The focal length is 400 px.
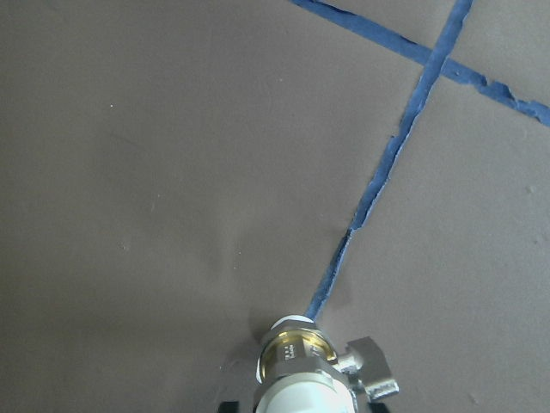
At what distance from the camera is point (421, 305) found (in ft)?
0.768

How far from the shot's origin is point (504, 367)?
0.236 meters

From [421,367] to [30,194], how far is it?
0.250 m

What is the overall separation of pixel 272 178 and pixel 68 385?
0.173m

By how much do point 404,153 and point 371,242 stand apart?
0.177ft

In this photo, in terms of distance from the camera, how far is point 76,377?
237mm

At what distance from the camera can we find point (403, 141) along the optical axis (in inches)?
9.00

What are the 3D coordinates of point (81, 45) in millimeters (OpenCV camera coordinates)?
(-110, -93, 226)

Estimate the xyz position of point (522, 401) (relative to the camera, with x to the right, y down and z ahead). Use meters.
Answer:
(0.148, 0.115, 0.237)

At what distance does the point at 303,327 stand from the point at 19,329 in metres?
0.168

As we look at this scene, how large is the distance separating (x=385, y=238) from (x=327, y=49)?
0.370 ft

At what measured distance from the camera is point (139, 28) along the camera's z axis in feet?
0.741

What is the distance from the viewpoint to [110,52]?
227 mm

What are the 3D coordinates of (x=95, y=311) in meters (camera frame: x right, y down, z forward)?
(-0.106, 0.061, 0.235)

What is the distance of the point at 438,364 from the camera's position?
236 mm

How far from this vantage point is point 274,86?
0.227m

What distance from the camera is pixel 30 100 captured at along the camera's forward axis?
22.8 cm

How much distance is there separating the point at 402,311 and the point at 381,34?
15.9 centimetres
